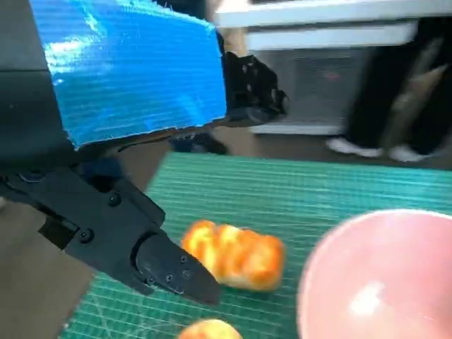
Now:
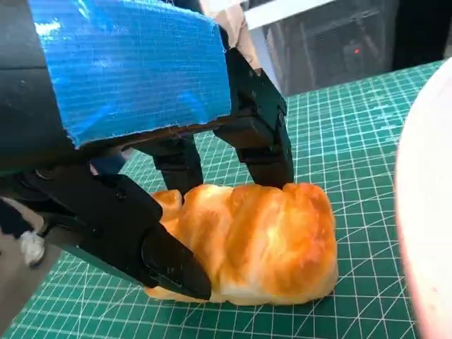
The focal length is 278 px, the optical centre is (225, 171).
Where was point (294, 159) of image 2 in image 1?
[268, 213]
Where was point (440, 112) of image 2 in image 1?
[323, 252]
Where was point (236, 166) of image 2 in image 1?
[232, 207]
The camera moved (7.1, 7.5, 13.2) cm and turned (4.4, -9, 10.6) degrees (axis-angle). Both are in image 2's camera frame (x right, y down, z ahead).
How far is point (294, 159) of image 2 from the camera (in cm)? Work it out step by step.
Same point in image 1: (268, 213)
Lens distortion: small
Corrected for the turn = (268, 213) rotated by (-4.4, 9, -10.6) degrees = (324, 224)
Disparity in y = 224 - 159 = 65 px
Pixels from centre = 224 - 171 = 53 px
Depth = (focal length * move down - pixels from centre * move ahead) / disparity = (278 * 7.5 - 53 * 13.2) / 65 = (2085 - 699.6) / 65 = 1385.4 / 65 = 21.3 cm
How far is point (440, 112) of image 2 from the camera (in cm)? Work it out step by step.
Same point in image 1: (323, 252)
Lens distortion: small
Corrected for the turn = (323, 252) rotated by (-4.4, 9, -10.6) degrees = (396, 257)
Disparity in y = 257 - 112 = 145 px
Pixels from centre = 257 - 171 = 86 px
Depth = (focal length * move down - pixels from centre * move ahead) / disparity = (278 * 7.5 - 86 * 13.2) / 145 = (2085 - 1135.2) / 145 = 949.8 / 145 = 6.6 cm
